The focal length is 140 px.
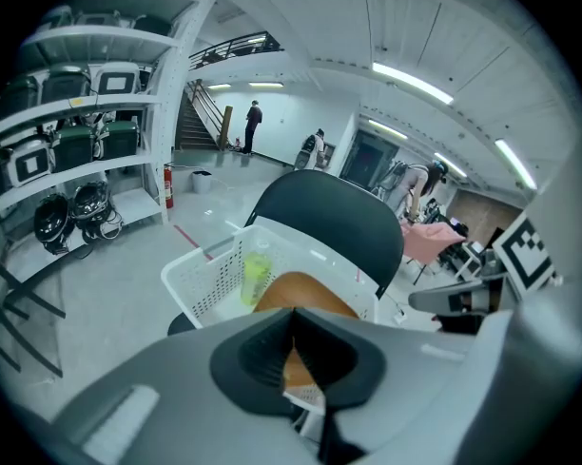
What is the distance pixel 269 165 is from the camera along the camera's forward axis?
388.9 centimetres

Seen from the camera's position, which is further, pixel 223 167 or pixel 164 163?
pixel 223 167

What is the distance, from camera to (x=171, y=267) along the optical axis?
181 mm

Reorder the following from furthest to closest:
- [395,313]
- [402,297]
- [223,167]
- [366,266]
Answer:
1. [223,167]
2. [402,297]
3. [395,313]
4. [366,266]

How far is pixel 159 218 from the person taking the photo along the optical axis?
1.06 metres

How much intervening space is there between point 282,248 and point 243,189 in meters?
2.13

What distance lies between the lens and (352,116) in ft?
10.02

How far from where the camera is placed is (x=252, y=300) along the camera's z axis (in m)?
0.36

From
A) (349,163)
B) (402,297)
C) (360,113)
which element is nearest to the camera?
(402,297)

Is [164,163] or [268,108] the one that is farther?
[268,108]

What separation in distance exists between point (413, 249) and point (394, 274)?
1.62 metres

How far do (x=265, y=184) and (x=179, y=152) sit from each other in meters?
2.16

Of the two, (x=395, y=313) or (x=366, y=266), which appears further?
(x=395, y=313)

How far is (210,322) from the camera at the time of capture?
0.958 feet

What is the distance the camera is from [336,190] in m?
0.37

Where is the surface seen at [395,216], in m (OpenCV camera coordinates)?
(0.272, -0.044, 0.326)

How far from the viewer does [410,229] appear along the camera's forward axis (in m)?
1.39

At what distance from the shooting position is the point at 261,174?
3226 mm

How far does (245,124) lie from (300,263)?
5.45 metres

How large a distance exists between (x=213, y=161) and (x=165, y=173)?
84.45 inches

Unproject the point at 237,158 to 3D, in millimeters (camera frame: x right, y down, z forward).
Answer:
(-1513, -2108, 3671)

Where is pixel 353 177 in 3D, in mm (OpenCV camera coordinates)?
(2728, -2438, 5807)

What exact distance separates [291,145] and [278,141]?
0.47 metres
